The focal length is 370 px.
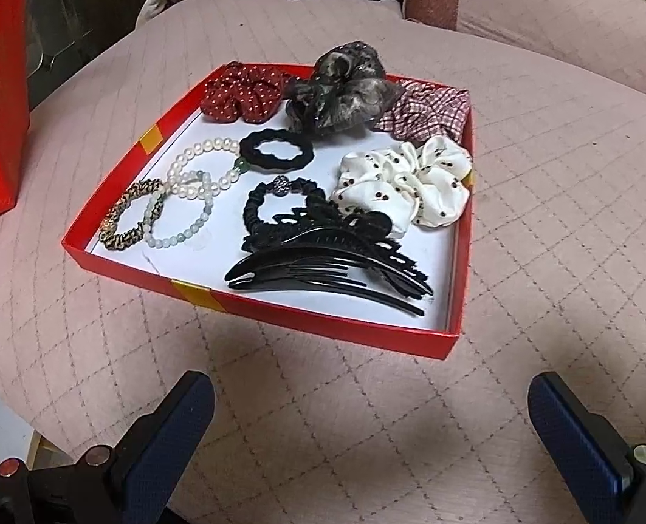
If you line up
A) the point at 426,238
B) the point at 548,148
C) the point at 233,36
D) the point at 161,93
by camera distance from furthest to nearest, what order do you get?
the point at 233,36, the point at 161,93, the point at 548,148, the point at 426,238

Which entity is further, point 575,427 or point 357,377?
point 357,377

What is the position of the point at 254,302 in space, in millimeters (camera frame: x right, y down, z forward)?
(-36, 20, 190)

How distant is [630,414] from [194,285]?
26.7 centimetres

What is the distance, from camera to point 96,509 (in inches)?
1.98

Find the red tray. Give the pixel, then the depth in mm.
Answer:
(315, 322), 191 mm

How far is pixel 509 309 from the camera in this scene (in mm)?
205

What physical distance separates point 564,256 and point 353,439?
7.58 inches

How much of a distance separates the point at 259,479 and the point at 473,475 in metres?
0.11

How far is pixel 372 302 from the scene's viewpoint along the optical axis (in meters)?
0.21

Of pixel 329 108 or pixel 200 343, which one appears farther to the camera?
pixel 329 108

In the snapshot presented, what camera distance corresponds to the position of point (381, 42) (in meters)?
0.46

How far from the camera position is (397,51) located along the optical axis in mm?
438

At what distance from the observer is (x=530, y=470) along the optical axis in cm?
14.8

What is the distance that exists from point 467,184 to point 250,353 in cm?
17.2

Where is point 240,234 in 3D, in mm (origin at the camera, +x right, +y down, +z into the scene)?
(-55, -18, 245)

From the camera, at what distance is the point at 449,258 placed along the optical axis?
22.2 cm

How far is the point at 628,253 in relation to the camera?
8.92 inches
